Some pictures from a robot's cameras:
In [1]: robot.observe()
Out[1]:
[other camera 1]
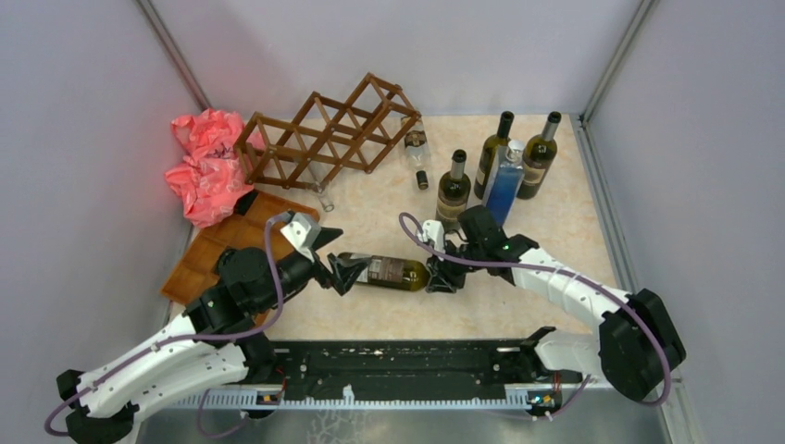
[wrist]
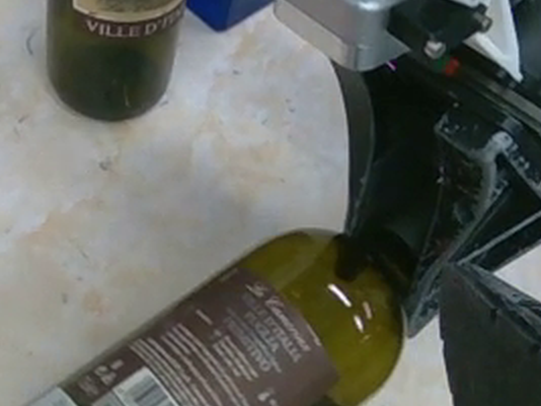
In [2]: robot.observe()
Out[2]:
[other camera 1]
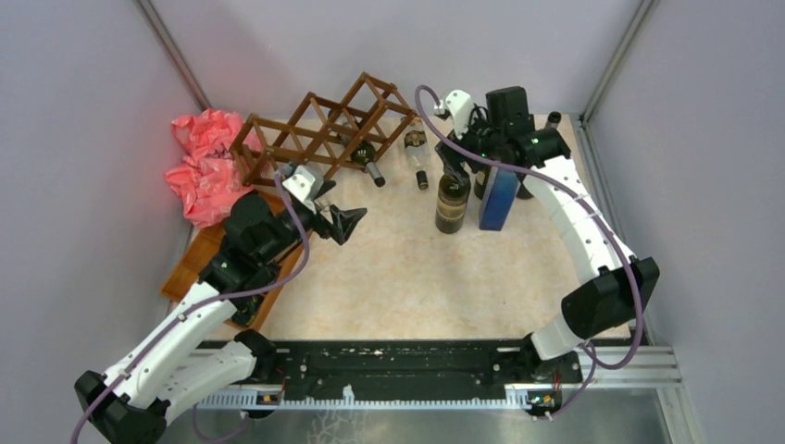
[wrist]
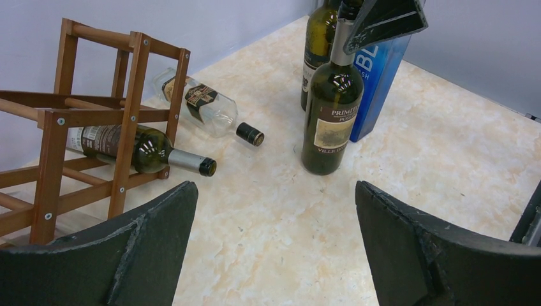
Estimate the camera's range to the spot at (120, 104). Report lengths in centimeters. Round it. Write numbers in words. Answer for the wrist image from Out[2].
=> fifty centimetres
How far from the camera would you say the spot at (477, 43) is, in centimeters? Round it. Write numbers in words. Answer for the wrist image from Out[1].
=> twenty-eight centimetres
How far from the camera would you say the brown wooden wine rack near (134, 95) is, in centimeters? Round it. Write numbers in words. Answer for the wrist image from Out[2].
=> thirty-seven centimetres
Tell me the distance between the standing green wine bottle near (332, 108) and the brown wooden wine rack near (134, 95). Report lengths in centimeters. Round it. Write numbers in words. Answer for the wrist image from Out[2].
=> twenty-seven centimetres
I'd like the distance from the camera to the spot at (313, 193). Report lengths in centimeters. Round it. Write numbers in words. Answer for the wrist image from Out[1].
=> fifty-one centimetres
